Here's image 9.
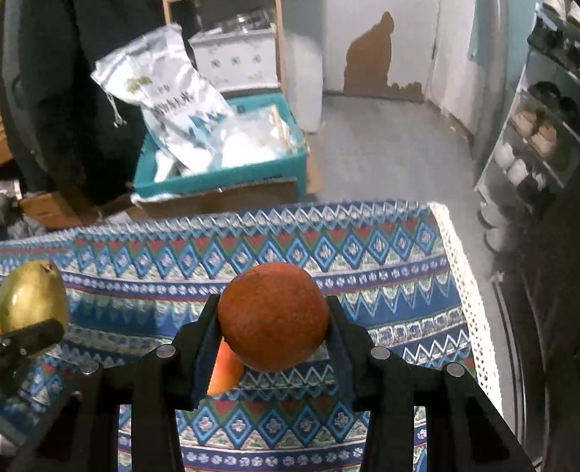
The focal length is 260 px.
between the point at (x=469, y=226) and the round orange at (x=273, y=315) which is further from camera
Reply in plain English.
The point at (x=469, y=226) lies farther out.
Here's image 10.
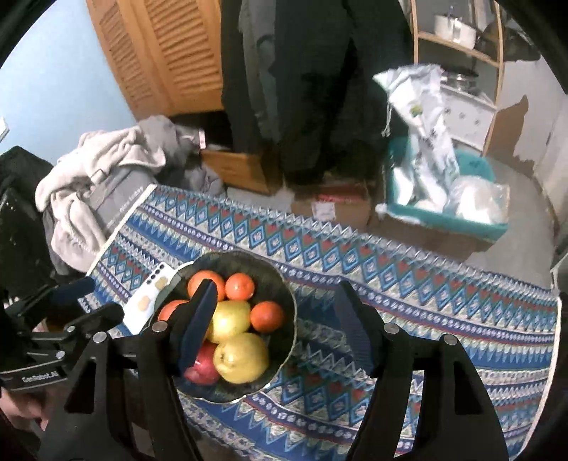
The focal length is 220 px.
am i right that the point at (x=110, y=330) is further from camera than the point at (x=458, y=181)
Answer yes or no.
No
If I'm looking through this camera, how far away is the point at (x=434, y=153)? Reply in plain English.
Roughly 0.364 metres from the viewpoint.
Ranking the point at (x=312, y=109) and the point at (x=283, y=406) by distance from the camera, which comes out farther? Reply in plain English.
The point at (x=312, y=109) is the farther one.
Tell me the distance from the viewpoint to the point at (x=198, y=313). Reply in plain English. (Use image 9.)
The depth is 0.298 metres.
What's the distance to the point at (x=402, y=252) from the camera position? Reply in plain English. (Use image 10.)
It's about 0.314 metres away.
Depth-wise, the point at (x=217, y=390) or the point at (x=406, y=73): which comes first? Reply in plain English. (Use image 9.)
The point at (x=217, y=390) sits closer.
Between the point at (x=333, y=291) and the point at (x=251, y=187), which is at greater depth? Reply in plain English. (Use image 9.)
The point at (x=251, y=187) lies farther out.
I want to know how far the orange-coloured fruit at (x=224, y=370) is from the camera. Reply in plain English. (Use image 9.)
I'd estimate 0.216 metres.
